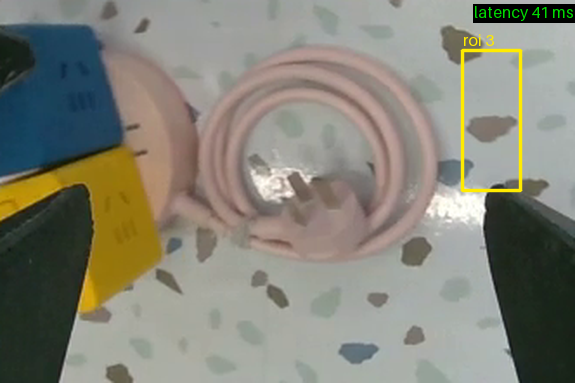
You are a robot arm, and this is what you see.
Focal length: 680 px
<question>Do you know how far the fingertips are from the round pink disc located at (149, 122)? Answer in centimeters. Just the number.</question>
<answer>18.2</answer>
